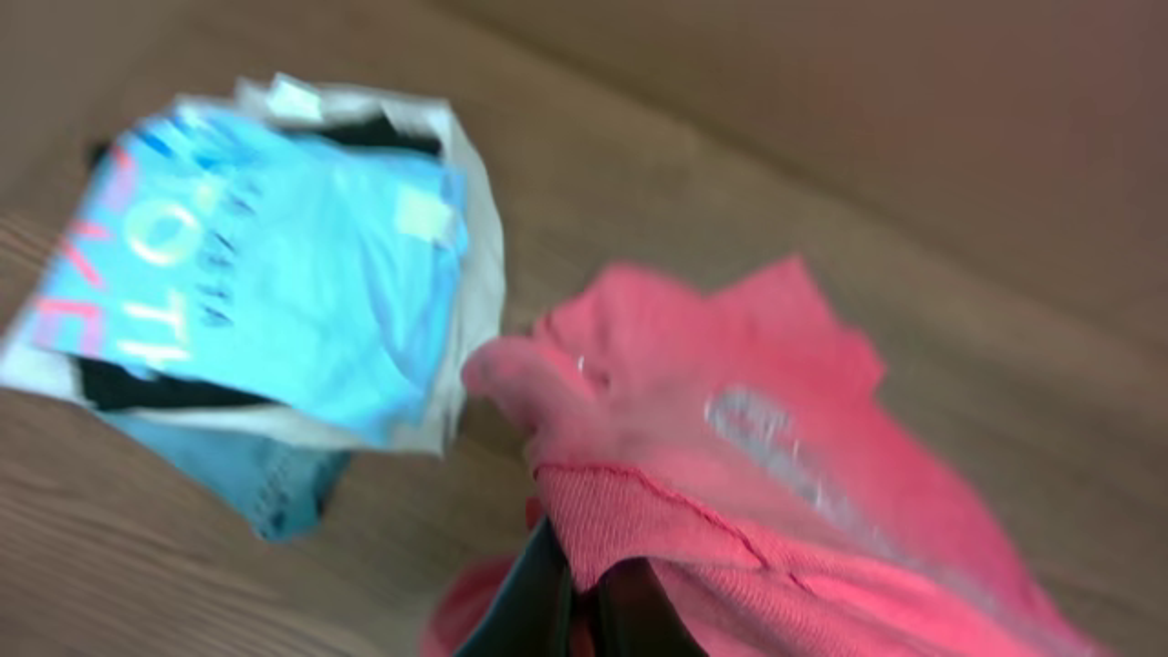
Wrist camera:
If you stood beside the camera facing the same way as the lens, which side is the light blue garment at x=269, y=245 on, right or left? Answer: Left.
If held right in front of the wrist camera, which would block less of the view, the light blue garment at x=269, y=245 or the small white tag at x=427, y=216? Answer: The small white tag.
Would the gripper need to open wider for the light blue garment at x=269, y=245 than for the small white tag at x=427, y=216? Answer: Yes.
